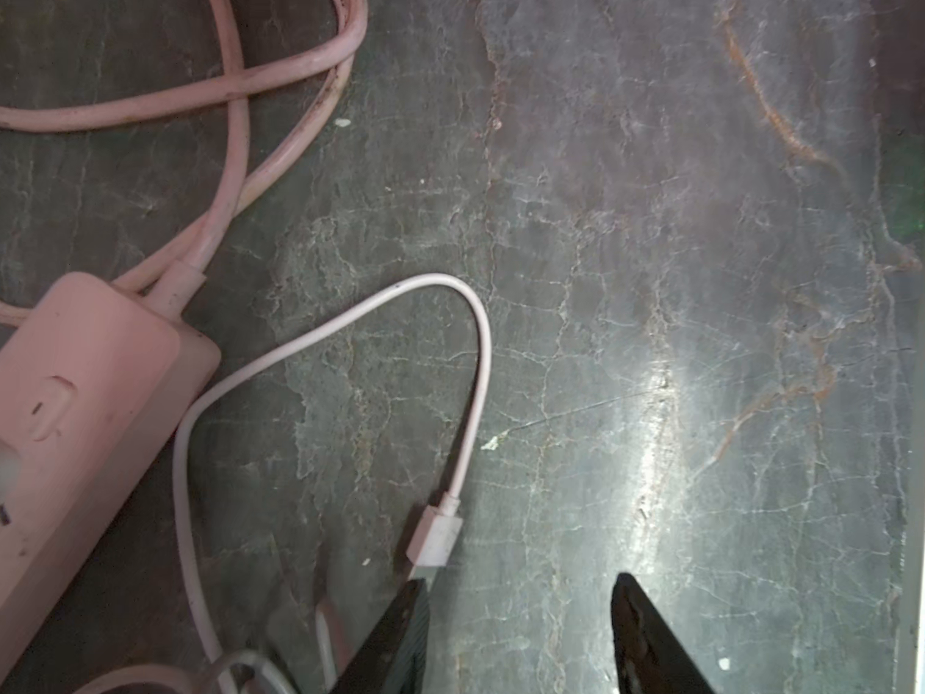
Left or right of the claw is the USB plug at column 435, row 536?
a. left
b. right
a
